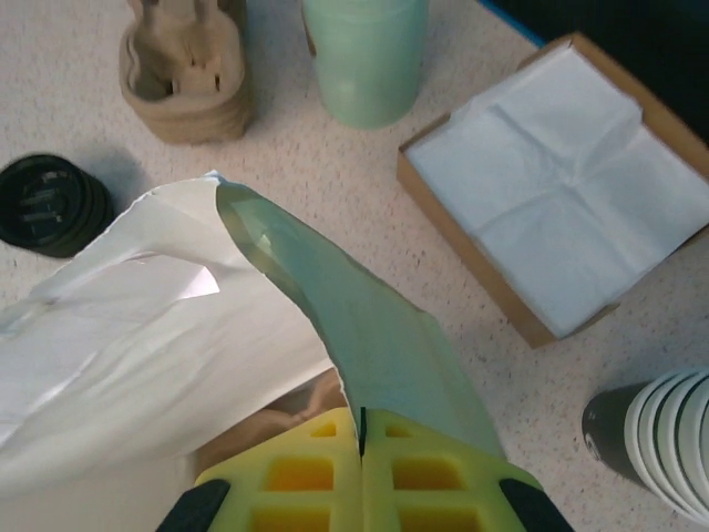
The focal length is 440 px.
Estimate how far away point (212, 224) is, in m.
0.11
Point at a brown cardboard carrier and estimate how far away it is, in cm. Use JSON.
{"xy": [660, 121], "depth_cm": 37.6}
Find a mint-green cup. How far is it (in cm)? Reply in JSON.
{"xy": [366, 43], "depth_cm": 33.7}
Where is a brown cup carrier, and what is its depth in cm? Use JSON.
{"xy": [185, 74], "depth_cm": 41.4}
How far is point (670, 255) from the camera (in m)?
0.35
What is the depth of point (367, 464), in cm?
6.7
